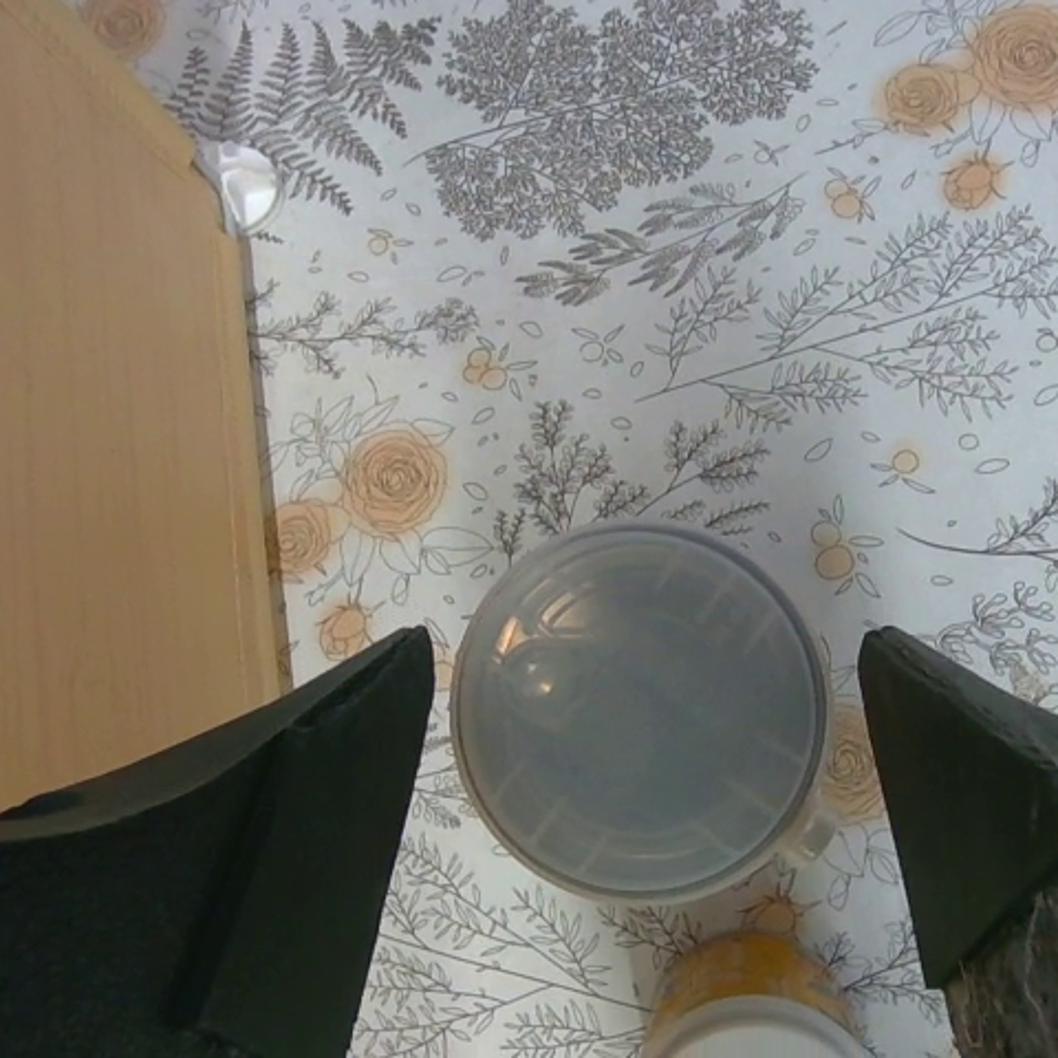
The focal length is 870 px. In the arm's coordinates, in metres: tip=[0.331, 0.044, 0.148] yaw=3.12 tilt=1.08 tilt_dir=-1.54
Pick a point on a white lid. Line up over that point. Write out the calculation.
White lid: at (754, 1026)
Going straight down, the gripper lands at: (647, 646)
Offset right in the image ~ 0.017 m
Offset up in the image ~ -0.083 m
Image right, in the arm's axes = (cos(yaw), sin(yaw)) = (cos(3.12), sin(3.12)) = (-1.000, 0.022)
Image up, in the arm's axes = (-sin(yaw), cos(yaw)) = (-0.022, -1.000)
Move = offset right * image right + offset up * image up = 0.017 * (-1.000, 0.022) + (-0.083) * (-0.022, -1.000) = (-0.015, 0.083) m
Goal = tip + move = (0.331, 0.044) + (-0.015, 0.083) = (0.316, 0.127) m
Distance to move = sqrt((-0.015)**2 + 0.083**2) = 0.084 m
Lined up already (within 0.02 m)? 0.084 >= 0.02, so no
